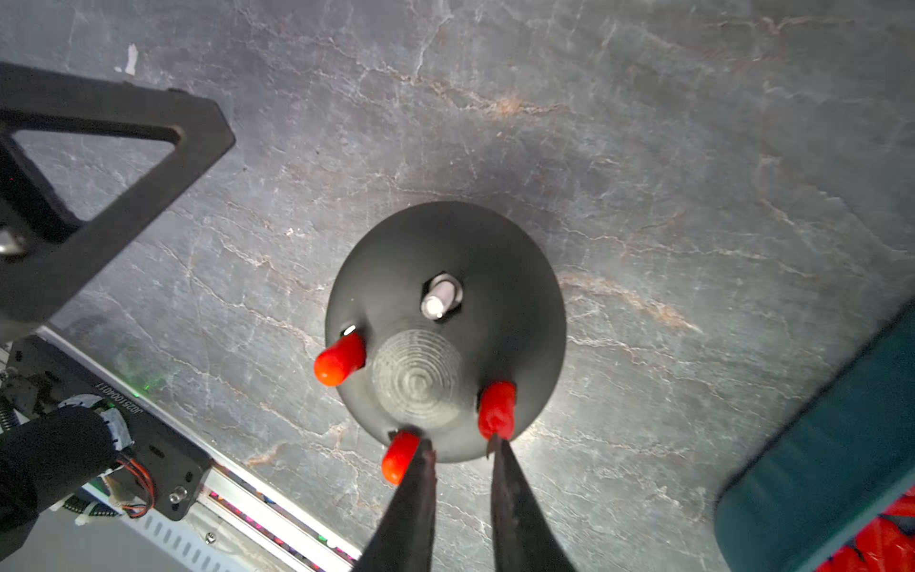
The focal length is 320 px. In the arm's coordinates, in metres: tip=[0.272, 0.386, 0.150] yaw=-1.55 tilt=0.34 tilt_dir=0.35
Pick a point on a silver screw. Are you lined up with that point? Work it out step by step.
Silver screw: pixel (179, 493)
Spot straight below the gripper: (468, 420)
Gap right in the image ≈ -0.264 m
Gap up in the image ≈ -0.150 m
Image right, in the arm's axes = (cos(yaw), sin(yaw)) = (cos(-1.55), sin(-1.55)) = (0.021, -1.000)
Image up, in the arm's axes = (-sin(yaw), cos(yaw)) = (1.000, 0.021)
Move = gap right * image right + gap up * image up = -0.264 * (0.021, -1.000) + (-0.150) * (1.000, 0.021) = (-0.156, 0.261) m
Target = tip + move = (0.272, 0.386) + (-0.156, 0.261) = (0.116, 0.647) m
Distance to move = sqrt((-0.156)^2 + 0.261^2) = 0.304 m
Lined up (within 0.02 m)? 0.304 >= 0.02, so no
